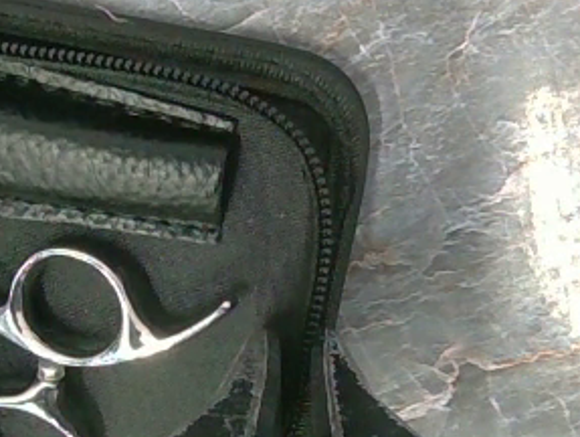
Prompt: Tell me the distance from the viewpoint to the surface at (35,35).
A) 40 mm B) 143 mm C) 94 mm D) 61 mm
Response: B

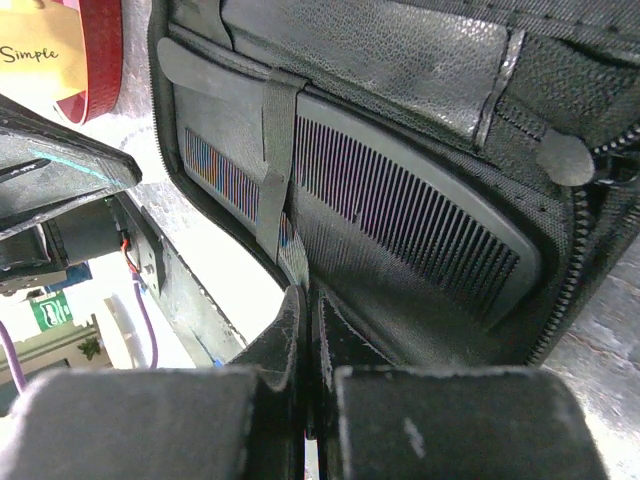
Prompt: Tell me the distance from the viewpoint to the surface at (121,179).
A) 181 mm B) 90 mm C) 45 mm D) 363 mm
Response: A

